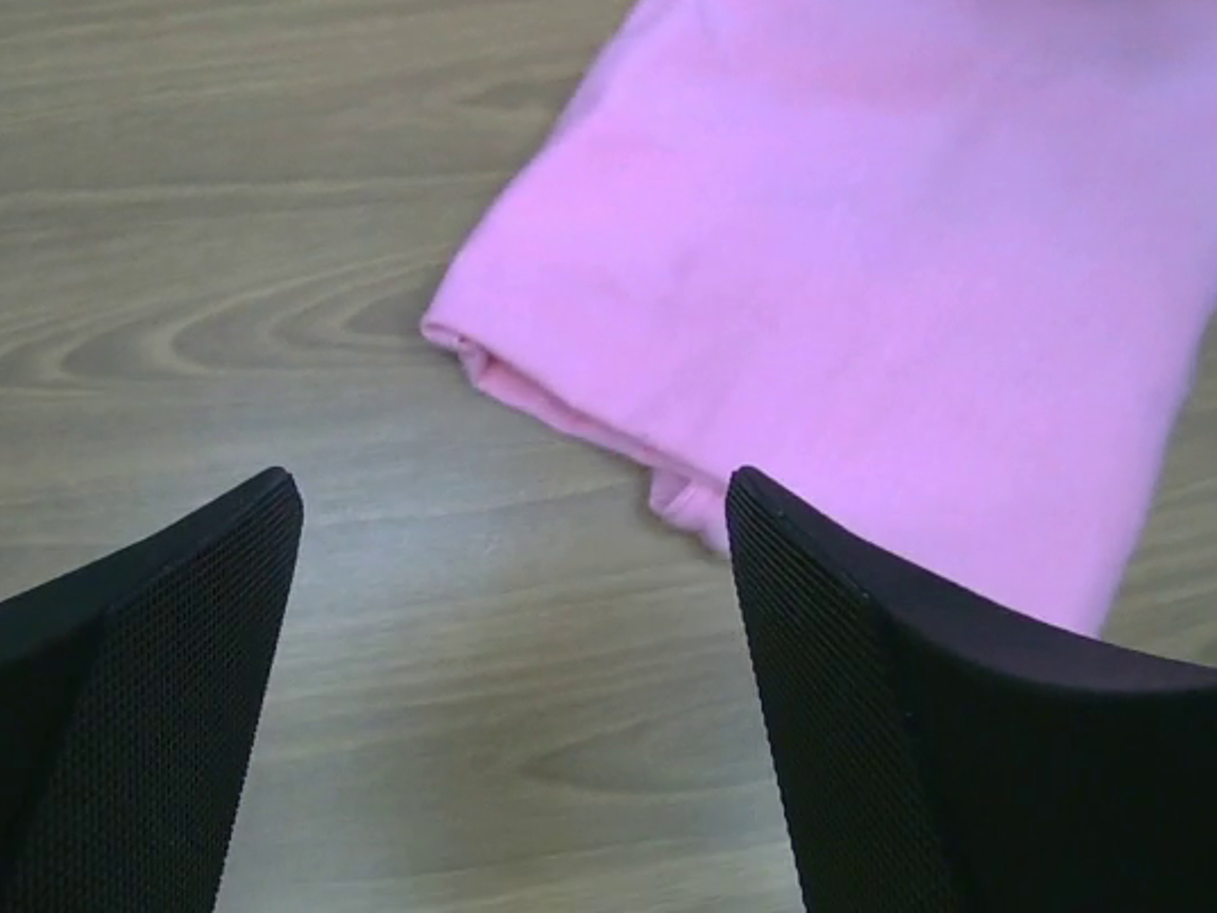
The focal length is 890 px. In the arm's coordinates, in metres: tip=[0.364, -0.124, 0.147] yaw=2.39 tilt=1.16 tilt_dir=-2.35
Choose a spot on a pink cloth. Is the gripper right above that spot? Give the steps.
Pink cloth: pixel (884, 220)
Where the gripper would land: (501, 545)
Offset right in the picture ≈ 0.128 m
Offset up in the picture ≈ 0.106 m
Picture right, in the arm's axes = (cos(yaw), sin(yaw)) = (cos(2.39), sin(2.39)) = (-0.731, 0.683)
Picture up, in the arm's axes = (-sin(yaw), cos(yaw)) = (-0.683, -0.731)
Move = offset right × picture right + offset up × picture up = 0.128 × (-0.731, 0.683) + 0.106 × (-0.683, -0.731) = (-0.166, 0.010) m
Goal = tip + move = (0.364, -0.124) + (-0.166, 0.010) = (0.198, -0.114) m
Length of the move = √((-0.166)² + 0.010²) = 0.166 m
Lined up (within 0.02 m)? 0.166 ≥ 0.02, so no
